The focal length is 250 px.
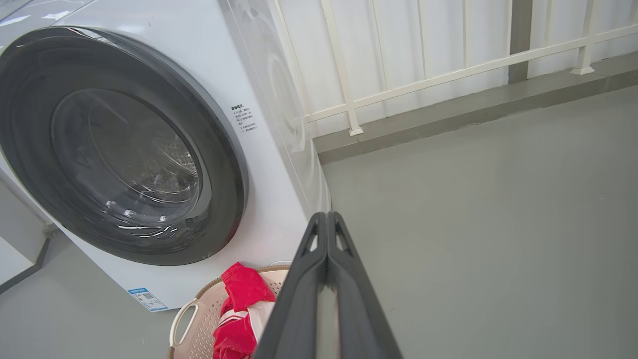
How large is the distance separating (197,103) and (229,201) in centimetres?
18.4

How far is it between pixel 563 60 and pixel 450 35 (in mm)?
657

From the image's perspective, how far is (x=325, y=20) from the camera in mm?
1192

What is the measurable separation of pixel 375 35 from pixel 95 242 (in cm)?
141.5

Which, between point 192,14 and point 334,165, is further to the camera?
point 334,165

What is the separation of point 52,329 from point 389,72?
190.5 centimetres

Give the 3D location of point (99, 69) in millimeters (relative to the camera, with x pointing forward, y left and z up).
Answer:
(374, 340, 205)

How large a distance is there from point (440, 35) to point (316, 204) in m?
1.179

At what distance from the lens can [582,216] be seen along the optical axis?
0.606m

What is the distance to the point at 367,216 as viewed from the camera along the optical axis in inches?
35.10

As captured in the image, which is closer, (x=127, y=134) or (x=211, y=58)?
(x=211, y=58)

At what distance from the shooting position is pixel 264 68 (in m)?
0.506

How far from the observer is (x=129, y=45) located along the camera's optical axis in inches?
13.74

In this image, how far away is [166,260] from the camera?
58.8 centimetres

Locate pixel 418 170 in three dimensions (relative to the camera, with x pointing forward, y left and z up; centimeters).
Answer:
(103.4, -43.7, 12.3)

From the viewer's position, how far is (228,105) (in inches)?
16.62

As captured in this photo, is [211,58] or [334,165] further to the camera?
[334,165]

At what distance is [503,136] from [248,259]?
116.0cm

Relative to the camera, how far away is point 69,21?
0.357m

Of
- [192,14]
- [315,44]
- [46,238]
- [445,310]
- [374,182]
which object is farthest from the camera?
[46,238]

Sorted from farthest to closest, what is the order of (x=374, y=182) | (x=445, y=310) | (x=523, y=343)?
(x=374, y=182) > (x=445, y=310) > (x=523, y=343)

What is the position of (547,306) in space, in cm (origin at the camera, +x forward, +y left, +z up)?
(46.9, -47.0, -21.8)

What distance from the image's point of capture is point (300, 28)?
4.006 feet
